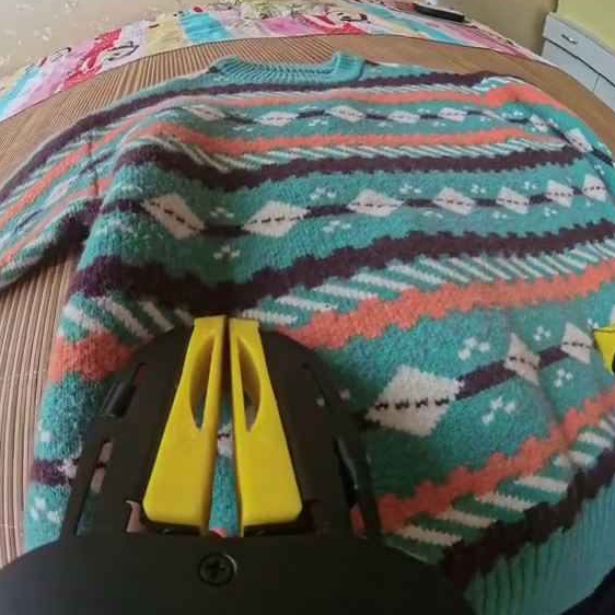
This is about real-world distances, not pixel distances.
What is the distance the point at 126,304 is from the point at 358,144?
253mm

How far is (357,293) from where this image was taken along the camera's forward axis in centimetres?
18.7

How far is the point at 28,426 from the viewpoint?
0.14m

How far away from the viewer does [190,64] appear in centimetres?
49.0

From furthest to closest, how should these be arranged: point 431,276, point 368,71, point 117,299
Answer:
point 368,71 > point 431,276 > point 117,299

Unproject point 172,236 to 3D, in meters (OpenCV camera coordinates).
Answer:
(-0.082, -0.046, 0.179)

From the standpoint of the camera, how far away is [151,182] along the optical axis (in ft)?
0.58

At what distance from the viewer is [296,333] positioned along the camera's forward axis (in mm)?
171

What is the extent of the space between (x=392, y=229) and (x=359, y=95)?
24.9 cm

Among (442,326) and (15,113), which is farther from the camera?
(15,113)

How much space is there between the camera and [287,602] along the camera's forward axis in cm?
3.9

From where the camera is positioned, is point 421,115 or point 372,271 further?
point 421,115

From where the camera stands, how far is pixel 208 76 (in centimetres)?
35.2

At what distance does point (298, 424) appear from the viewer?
82 millimetres

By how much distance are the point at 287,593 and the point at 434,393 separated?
0.13 m

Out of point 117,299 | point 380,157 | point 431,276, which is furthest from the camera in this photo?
point 380,157

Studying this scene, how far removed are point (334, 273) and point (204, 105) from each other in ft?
0.77

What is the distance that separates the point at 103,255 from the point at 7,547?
0.21 metres

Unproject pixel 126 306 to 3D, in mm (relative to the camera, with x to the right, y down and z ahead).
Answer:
(-91, -1, 140)

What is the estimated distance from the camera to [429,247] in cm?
21.1

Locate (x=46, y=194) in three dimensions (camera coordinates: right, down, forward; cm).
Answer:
(-25.9, -12.6, 23.1)

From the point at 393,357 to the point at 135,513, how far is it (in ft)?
0.46

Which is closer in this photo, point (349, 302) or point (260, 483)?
point (260, 483)
